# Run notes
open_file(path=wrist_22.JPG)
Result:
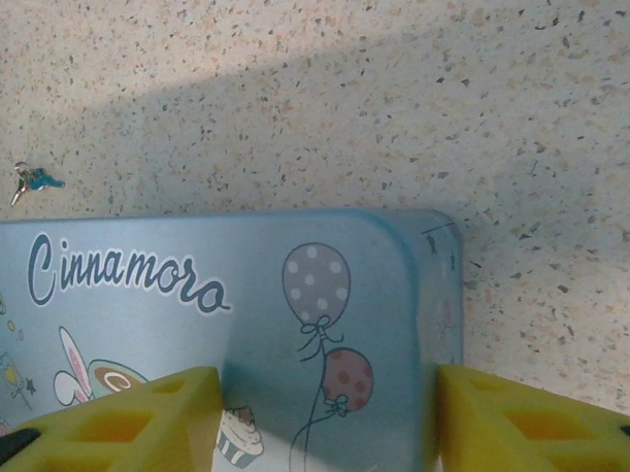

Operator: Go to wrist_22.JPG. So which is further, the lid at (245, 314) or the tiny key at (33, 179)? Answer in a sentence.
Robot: From the camera's viewpoint, the farther of the lid at (245, 314) and the tiny key at (33, 179) is the tiny key.
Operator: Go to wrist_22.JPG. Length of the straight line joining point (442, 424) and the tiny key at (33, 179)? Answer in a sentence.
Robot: The real-world distance between point (442, 424) and the tiny key at (33, 179) is approximately 27.4 cm.
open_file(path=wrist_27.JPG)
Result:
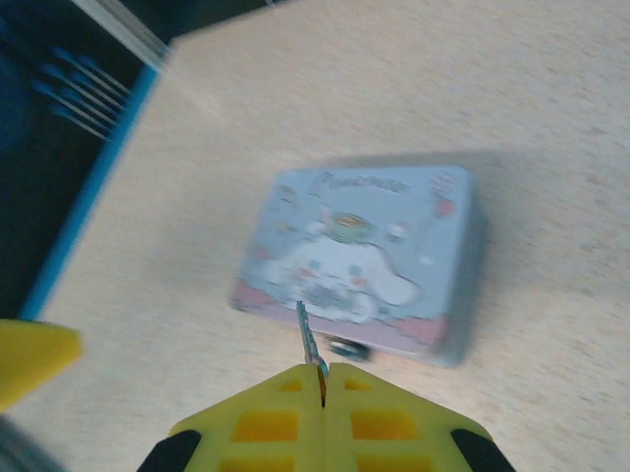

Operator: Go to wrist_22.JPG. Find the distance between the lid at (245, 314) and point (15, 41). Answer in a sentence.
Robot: The distance from the lid at (245, 314) to point (15, 41) is 27.5 cm.
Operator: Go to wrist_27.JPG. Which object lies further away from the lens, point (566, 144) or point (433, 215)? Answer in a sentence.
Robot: Between point (566, 144) and point (433, 215), the one lying at greater depth is point (566, 144).
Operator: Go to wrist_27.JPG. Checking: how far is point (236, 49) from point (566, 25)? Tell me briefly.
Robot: From point (236, 49) to point (566, 25) it is 47.3 cm.
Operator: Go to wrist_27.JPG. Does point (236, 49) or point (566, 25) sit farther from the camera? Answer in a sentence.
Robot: Given point (236, 49) and point (566, 25), the farther one from the lens is point (236, 49).
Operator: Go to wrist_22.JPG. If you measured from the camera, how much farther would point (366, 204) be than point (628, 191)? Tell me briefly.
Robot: Depth-wise, point (366, 204) exceeds point (628, 191) by 3.8 cm.
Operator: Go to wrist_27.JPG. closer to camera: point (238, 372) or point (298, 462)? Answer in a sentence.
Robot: The nearer to the camera, of point (238, 372) and point (298, 462), is point (298, 462).
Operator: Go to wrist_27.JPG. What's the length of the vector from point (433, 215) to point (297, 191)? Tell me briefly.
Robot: The Euclidean distance from point (433, 215) to point (297, 191) measures 12.1 cm.
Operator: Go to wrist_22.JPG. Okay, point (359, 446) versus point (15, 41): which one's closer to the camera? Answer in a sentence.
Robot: From the camera's viewpoint, the closer of point (359, 446) and point (15, 41) is point (359, 446).
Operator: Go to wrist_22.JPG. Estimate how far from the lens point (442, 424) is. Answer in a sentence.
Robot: From where the picture was taken, point (442, 424) is about 8.5 cm away.
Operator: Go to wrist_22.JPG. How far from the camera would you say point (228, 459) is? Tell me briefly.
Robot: Along the camera's viewing axis, point (228, 459) is 9.6 cm out.
